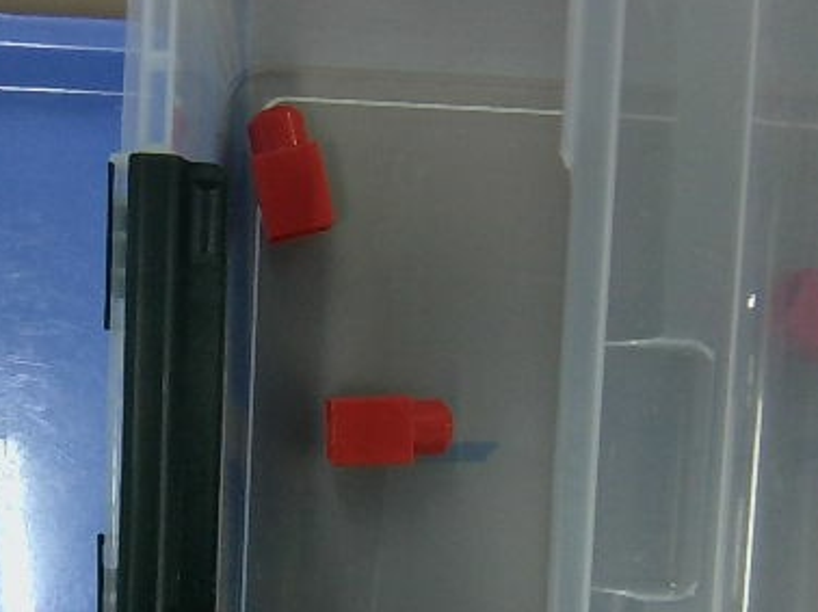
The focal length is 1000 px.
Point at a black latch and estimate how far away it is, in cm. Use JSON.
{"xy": [172, 288], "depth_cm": 31.7}
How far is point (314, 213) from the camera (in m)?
0.454
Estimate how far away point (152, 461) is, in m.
0.319
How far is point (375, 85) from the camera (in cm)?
48.0
